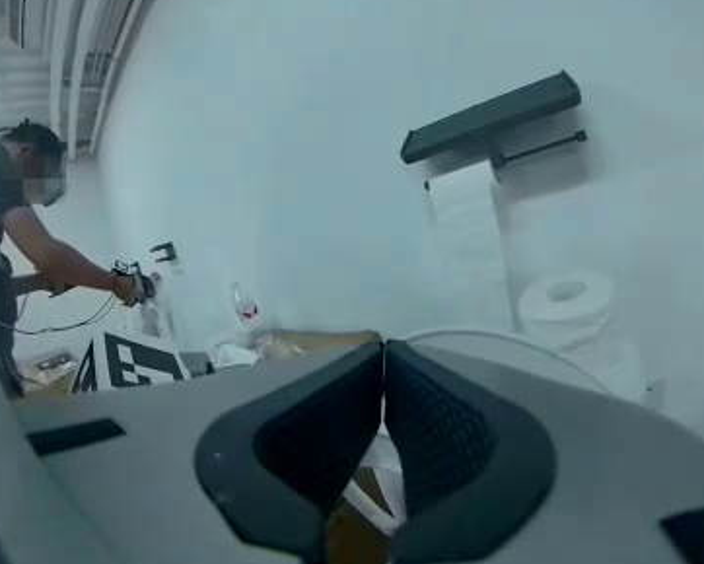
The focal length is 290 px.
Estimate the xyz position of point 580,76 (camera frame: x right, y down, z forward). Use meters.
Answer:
(0.351, -0.296, 0.294)

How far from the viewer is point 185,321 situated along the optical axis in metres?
1.860

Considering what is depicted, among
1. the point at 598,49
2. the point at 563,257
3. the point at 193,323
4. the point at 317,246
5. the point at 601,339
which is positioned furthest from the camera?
the point at 193,323

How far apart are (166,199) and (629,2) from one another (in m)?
1.908

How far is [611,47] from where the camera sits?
24.3cm

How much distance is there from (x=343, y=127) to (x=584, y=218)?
52.5cm

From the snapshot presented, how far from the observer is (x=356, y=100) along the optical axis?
0.548m

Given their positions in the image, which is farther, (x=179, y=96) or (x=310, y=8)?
(x=179, y=96)

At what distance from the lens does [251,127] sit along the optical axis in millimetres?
796

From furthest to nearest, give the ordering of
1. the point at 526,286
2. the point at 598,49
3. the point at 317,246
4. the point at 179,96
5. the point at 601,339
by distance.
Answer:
the point at 179,96 → the point at 317,246 → the point at 526,286 → the point at 598,49 → the point at 601,339

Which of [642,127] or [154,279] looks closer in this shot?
[642,127]

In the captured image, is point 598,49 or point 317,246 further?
point 317,246

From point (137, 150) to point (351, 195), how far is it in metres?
1.827

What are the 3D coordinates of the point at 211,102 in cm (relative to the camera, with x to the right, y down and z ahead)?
(-54.1, -62.1, 90.3)

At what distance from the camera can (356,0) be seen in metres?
0.445

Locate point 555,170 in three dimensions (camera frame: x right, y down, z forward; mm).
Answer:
(332, -168, 386)

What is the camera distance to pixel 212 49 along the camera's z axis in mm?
807

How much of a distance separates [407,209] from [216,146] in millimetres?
788

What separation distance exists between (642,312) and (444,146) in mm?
462

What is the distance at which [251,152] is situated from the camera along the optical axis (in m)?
0.834

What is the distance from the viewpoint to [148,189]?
63.80 inches

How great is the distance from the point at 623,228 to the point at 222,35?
1.244 metres

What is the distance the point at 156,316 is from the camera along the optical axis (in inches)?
42.49
